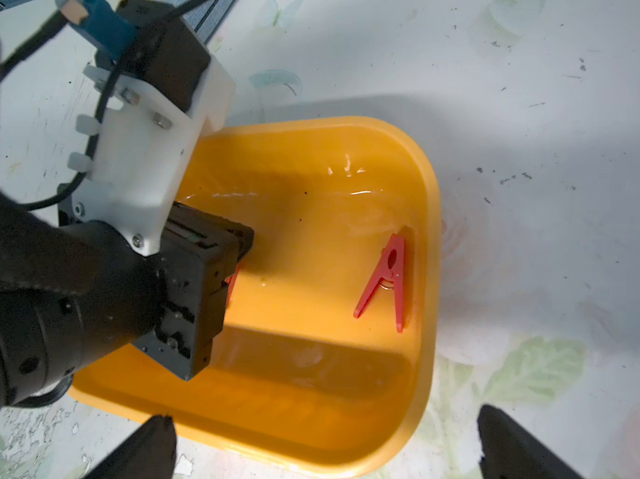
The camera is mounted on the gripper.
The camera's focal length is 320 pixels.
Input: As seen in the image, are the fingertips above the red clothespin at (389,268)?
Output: No.
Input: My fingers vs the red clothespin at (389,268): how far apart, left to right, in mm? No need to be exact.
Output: Right by 45 millimetres.
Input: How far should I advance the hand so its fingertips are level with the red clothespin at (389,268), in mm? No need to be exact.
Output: Approx. 111 millimetres.
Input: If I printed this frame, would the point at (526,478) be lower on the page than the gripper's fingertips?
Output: Yes.
